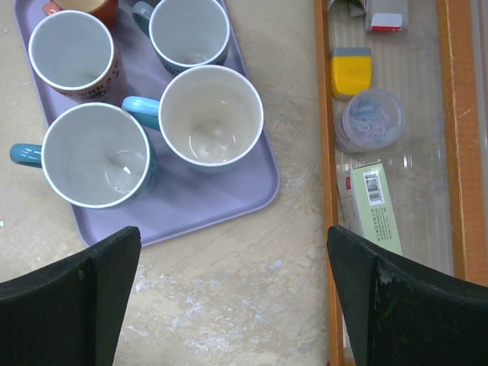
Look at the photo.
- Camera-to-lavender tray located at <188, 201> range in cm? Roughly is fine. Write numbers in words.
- thirty-five centimetres
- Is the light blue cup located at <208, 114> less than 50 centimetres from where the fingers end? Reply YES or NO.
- YES
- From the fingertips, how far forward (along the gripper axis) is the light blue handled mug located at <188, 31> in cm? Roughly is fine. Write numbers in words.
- twenty-four centimetres
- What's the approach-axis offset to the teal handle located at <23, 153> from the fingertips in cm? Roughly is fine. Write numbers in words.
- ten centimetres
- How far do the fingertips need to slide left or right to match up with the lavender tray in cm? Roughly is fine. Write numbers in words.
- left: five centimetres
